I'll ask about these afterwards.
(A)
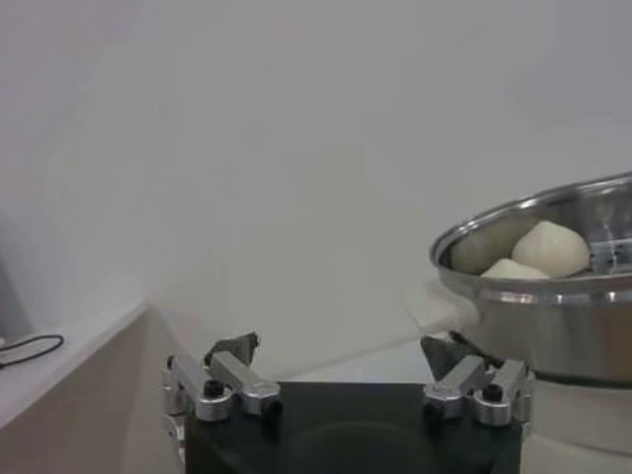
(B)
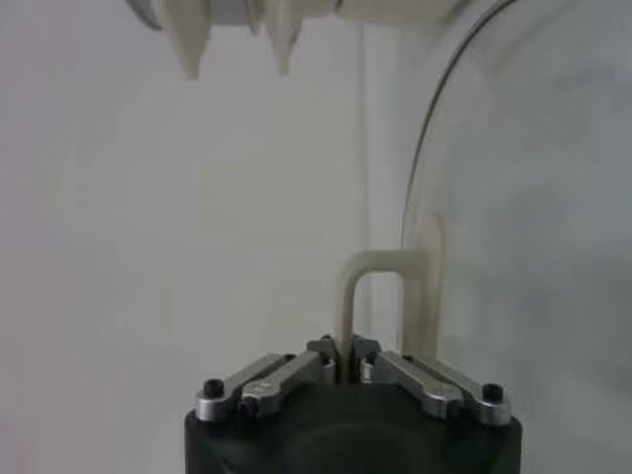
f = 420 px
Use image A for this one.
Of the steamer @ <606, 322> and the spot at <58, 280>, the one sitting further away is the spot at <58, 280>.
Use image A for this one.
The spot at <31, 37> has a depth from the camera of 68.0 centimetres.
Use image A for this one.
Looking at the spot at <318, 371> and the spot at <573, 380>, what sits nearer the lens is the spot at <573, 380>.
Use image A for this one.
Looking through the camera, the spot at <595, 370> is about 26.0 centimetres away.
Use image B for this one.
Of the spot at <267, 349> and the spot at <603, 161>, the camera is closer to the spot at <603, 161>.
